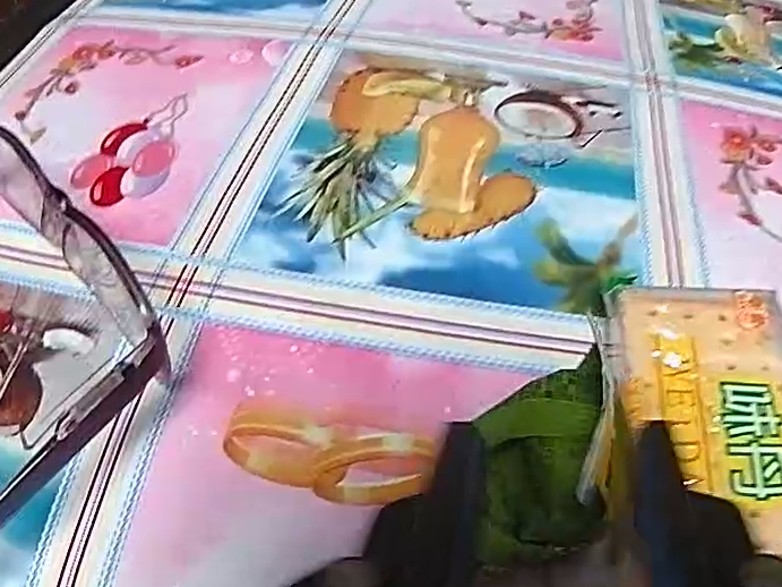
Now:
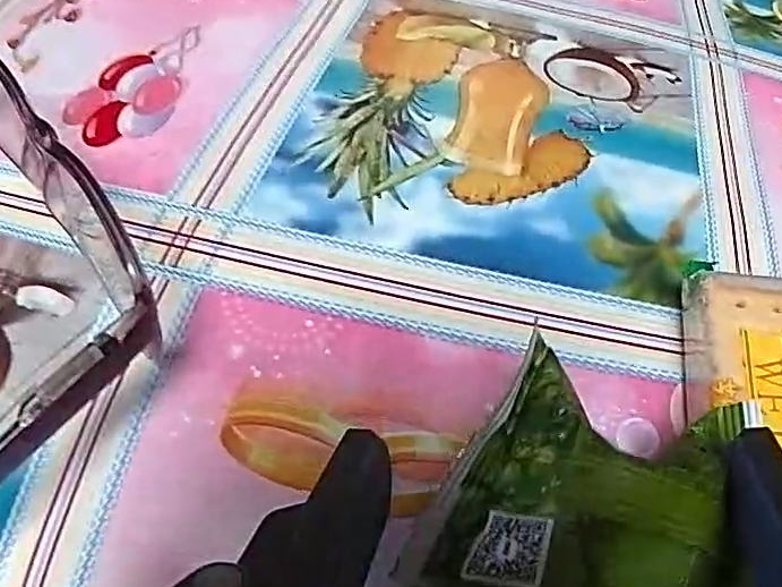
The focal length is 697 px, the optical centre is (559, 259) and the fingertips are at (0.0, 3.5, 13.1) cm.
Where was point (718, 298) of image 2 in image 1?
[632, 308]
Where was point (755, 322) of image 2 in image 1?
[666, 327]
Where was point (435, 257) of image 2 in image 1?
[399, 287]
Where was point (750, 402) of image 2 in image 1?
[658, 397]
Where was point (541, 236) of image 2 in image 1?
[492, 264]
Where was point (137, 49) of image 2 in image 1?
[132, 117]
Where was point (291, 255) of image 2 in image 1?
[276, 292]
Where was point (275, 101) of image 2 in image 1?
[257, 159]
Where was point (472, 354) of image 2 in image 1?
[432, 367]
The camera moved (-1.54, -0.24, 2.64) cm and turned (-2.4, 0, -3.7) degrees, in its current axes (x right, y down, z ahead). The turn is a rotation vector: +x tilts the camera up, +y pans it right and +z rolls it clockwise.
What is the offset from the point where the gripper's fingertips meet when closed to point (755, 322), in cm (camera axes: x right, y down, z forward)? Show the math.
Match in image 1: (666, 327)
Lens distortion: small
With the camera's turn undone = (666, 327) rotated by (2.4, 0, 3.7) degrees = (662, 304)
Disparity in x = 662 − 755 = -93 px
Pixels from centre = 662 − 559 = 103 px
Depth = (focal length × move right − pixels from centre × move ahead) / disparity = (697 × (-1.54) − 103 × 2.64) / (-93) = (-1073.38 − 271.92) / (-93) = -1345.3 / (-93) = 14.5 cm
Right of the camera ≈ 4.2 cm
Down from the camera ≈ 1.3 cm
From the fingertips = (right, down, depth) − fingertips = (4.2, 1.3, 14.5) − (0.0, 3.5, 13.1) = (4.2, -2.2, 1.4) cm
Between the fingers? no
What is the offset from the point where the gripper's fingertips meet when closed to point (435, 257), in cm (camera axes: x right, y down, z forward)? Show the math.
Match in image 1: (399, 287)
Lens distortion: small
With the camera's turn undone = (399, 287) rotated by (2.4, 0, 3.7) degrees = (399, 247)
Disparity in x = 399 − 435 = -36 px
Pixels from centre = 399 − 559 = -160 px
Depth = (focal length × move right − pixels from centre × move ahead) / disparity = (697 × (-1.54) − (-160) × 2.64) / (-36) = (-1073.38 − (-422.4)) / (-36) = -650.98 / (-36) = 18.1 cm
Right of the camera = (x − centre x) × depth / focal length = (435 − 559) × 18.1 / 697 = -3.2 cm
Down from the camera = (y − centre y) × depth / focal length = (257 − 259) × 18.1 / 697 = -0.1 cm
From the fingertips = (right, down, depth) − fingertips = (-3.2, -0.1, 18.1) − (0.0, 3.5, 13.1) = (-3.2, -3.6, 5.0) cm
Between the fingers? no
